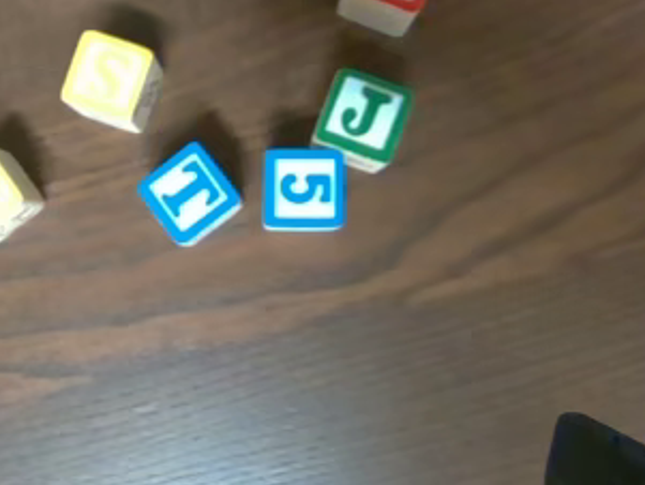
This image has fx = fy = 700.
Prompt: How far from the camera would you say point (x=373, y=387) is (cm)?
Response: 30.0cm.

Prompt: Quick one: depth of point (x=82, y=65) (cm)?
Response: Point (x=82, y=65) sits about 26.3cm away.

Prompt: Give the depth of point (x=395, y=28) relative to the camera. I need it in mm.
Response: About 295mm from the camera.

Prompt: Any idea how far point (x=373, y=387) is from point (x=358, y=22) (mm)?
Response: That's roughly 154mm.

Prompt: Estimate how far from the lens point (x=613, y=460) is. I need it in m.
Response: Estimated at 0.089m.

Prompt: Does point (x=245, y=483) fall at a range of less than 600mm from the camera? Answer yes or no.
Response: yes

